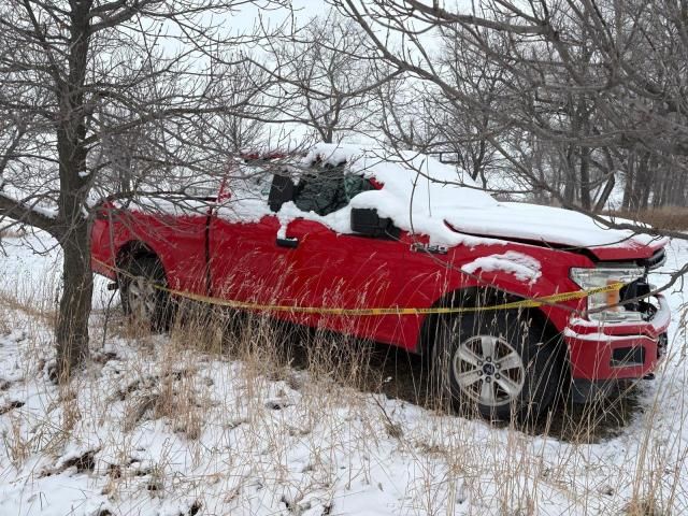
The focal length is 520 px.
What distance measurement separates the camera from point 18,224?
3666mm

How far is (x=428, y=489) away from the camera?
245 cm

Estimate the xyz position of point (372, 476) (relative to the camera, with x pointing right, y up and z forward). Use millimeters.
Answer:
(148, -1136, 2691)

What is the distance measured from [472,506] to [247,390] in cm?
158

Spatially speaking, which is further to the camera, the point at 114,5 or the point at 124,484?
the point at 114,5

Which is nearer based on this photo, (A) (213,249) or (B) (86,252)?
(B) (86,252)

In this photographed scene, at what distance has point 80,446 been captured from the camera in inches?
117

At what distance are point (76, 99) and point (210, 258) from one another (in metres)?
1.76

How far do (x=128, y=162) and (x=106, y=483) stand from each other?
1668mm

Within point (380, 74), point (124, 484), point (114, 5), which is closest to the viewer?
point (380, 74)

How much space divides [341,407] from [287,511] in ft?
3.01

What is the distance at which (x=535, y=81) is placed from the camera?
50.4 inches

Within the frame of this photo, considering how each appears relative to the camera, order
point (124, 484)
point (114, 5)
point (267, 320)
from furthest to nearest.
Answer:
point (267, 320)
point (114, 5)
point (124, 484)

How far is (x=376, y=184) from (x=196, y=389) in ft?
6.32

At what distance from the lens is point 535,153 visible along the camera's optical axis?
140cm

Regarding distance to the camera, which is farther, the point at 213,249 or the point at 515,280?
the point at 213,249

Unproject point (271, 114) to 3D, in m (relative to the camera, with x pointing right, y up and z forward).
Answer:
(-0.47, 0.92, 3.33)

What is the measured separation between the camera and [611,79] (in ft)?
3.68

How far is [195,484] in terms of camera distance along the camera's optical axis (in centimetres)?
258

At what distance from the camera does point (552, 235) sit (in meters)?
3.00

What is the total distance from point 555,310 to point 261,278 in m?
2.24

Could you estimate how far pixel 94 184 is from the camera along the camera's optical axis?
303cm

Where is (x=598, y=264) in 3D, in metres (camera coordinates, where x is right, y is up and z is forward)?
(1.45, -0.04, 2.96)
